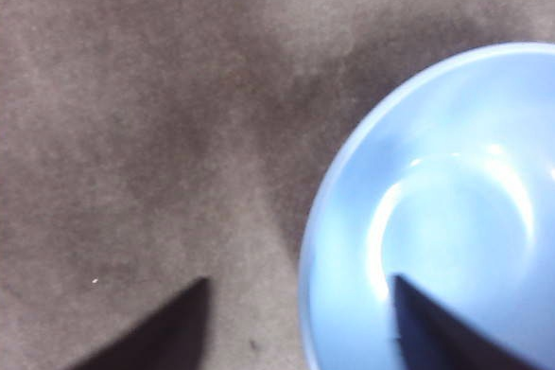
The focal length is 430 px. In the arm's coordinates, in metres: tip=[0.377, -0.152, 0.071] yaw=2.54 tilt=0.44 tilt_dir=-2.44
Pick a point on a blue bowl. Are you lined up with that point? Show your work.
Blue bowl: pixel (459, 188)
Going straight down, the gripper lands at: (305, 287)
Offset right in the picture ≈ 0.063 m
Offset up in the picture ≈ 0.030 m
Picture right, in the arm's axes = (cos(yaw), sin(yaw)) = (cos(2.54), sin(2.54)) = (-0.824, 0.566)
Picture up, in the arm's axes = (-sin(yaw), cos(yaw)) = (-0.566, -0.824)
Move = offset right × picture right + offset up × picture up = 0.063 × (-0.824, 0.566) + 0.030 × (-0.566, -0.824) = (-0.069, 0.011) m
New position = tip + move = (0.377, -0.152) + (-0.069, 0.011) = (0.308, -0.141) m
Distance to move = √((-0.069)² + 0.011²) = 0.070 m
Lined up (within 0.02 m)? 0.070 ≥ 0.02, so no
